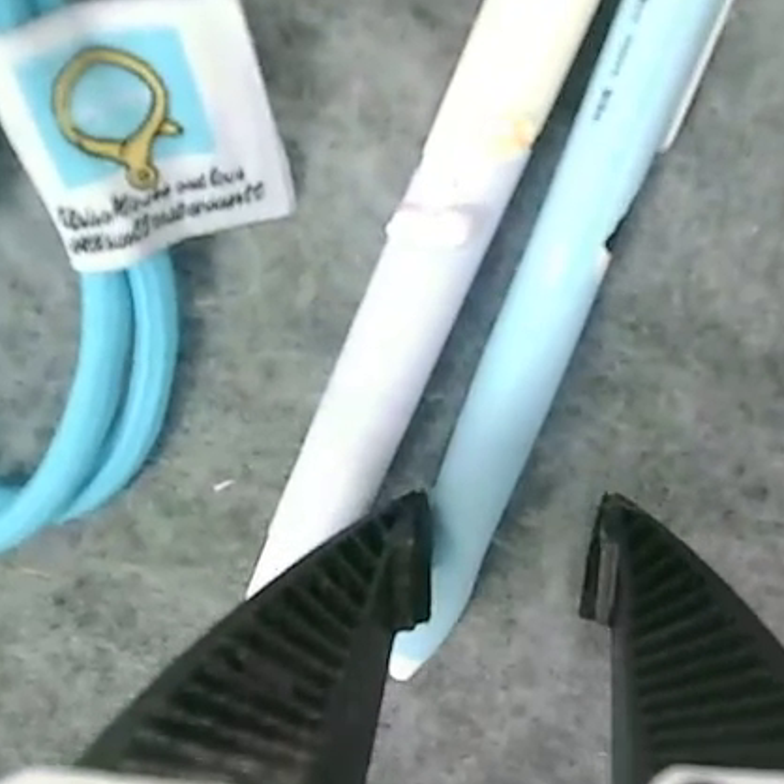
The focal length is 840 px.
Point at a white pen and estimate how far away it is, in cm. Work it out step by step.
Position in the image: (451, 261)
Opposite edges: (385, 245), (469, 283)
Size in the image = sqrt((469 - 385)**2 + (283 - 245)**2) = 92 px
Real size ~ 1.3 cm
Distance from the camera = focal length * real size / size in the image = 840 * 1.3 / 92 = 11.9 cm
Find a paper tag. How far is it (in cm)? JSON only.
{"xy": [132, 120], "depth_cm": 11.2}
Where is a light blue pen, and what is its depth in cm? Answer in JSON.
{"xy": [580, 261], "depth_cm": 11.7}
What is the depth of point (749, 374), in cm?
12.3
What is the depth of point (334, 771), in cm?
9.0
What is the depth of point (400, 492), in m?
0.137
